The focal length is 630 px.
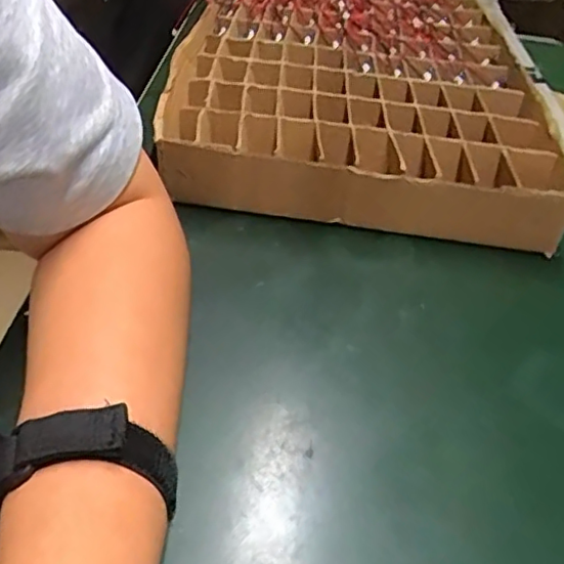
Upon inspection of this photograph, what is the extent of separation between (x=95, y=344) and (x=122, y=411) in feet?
0.136

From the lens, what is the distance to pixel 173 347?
30.0cm

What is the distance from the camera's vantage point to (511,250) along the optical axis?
0.472 meters

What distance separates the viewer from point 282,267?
427mm

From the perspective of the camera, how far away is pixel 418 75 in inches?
22.94

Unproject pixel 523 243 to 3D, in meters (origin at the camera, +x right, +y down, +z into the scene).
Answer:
(0.176, -0.029, 0.466)

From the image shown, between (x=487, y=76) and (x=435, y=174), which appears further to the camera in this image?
(x=487, y=76)

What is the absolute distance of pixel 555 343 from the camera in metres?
0.407

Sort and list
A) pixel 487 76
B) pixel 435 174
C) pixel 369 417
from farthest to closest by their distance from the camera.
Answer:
1. pixel 487 76
2. pixel 435 174
3. pixel 369 417

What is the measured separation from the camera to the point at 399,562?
0.288 m

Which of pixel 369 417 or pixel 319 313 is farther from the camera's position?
pixel 319 313

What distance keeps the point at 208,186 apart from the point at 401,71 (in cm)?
23.7

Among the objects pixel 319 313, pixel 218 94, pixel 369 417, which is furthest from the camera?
pixel 218 94

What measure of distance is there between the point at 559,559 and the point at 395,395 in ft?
0.356

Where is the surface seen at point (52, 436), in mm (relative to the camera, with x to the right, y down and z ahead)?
(-89, 60, 242)

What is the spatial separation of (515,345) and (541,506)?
110 mm

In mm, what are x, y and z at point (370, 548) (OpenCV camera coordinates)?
(40, 122, 291)

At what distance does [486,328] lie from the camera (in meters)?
0.410

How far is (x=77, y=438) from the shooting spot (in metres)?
0.241

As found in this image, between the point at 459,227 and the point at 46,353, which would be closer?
the point at 46,353

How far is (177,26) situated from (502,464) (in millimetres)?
669

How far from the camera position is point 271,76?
53.9 centimetres

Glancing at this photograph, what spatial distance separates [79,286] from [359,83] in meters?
0.347
